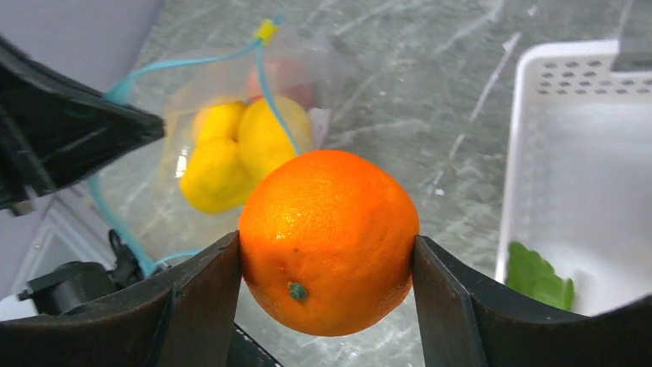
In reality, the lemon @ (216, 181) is 0.061m wide.
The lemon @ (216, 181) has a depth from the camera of 0.329m.
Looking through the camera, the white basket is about 0.321m away.
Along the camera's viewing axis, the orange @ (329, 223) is 0.126m out.
